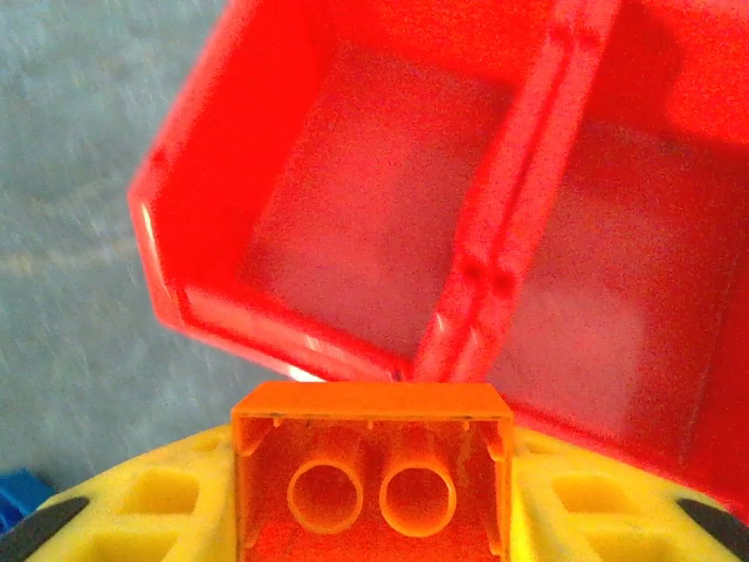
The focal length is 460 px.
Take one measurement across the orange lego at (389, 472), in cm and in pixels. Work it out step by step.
True size ≈ 4.4 cm
Opposite edges: (235, 472), (510, 472)
Size in the image = 510 − 235 = 275 px
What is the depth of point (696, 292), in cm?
20.6
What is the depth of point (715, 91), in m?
0.183
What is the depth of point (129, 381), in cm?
22.1
